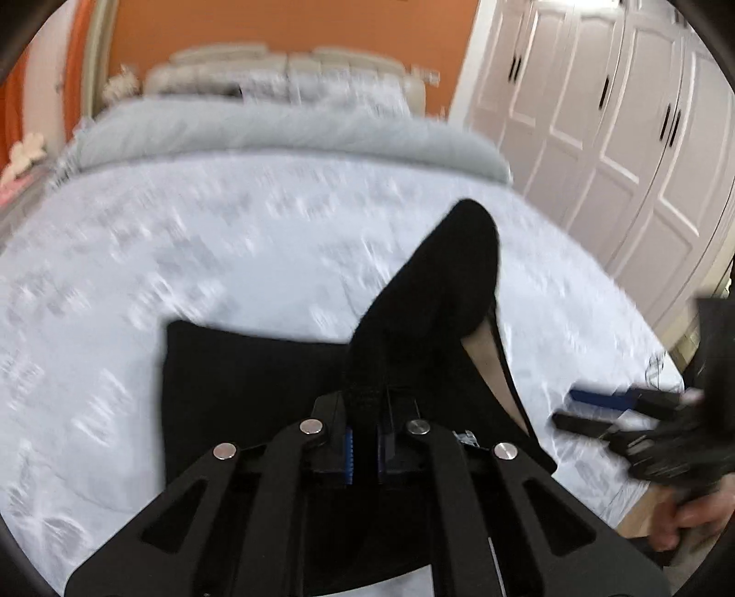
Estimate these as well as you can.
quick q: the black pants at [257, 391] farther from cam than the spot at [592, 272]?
no
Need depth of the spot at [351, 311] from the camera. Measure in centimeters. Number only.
32.0
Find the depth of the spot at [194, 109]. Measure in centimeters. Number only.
66.0
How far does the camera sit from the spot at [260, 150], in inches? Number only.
28.8
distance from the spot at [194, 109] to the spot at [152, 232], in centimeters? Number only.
64.1
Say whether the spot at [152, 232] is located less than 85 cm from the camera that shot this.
yes
